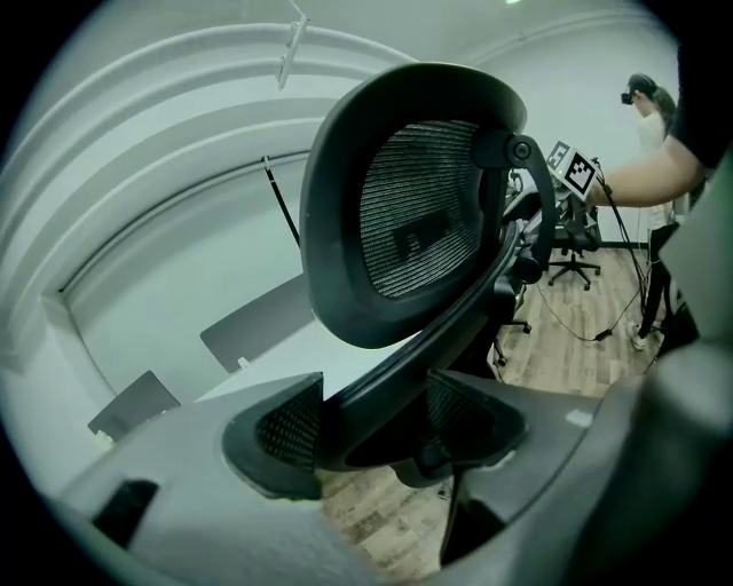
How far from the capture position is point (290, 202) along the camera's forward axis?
992 mm

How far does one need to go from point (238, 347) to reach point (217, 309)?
13.83 inches

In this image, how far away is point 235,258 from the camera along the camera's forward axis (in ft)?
2.77

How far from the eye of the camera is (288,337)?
0.78 meters

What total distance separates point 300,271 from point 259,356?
1.903ft

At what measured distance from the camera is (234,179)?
76.9cm

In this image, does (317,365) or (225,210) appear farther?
(225,210)

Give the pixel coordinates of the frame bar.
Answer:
(402, 379)

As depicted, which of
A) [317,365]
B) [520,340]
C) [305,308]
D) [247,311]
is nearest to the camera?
[317,365]

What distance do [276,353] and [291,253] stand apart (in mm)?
625

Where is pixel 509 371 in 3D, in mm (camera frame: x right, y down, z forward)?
(870, 504, 858)

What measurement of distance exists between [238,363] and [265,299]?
33.2 centimetres

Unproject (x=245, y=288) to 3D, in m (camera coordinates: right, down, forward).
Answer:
(-0.737, -0.014, 0.895)

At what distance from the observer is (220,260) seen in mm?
795

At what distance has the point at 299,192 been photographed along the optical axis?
101.7 centimetres

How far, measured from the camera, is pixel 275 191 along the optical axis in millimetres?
928

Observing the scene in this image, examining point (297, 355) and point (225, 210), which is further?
point (225, 210)

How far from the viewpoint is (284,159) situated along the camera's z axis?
35.77 inches
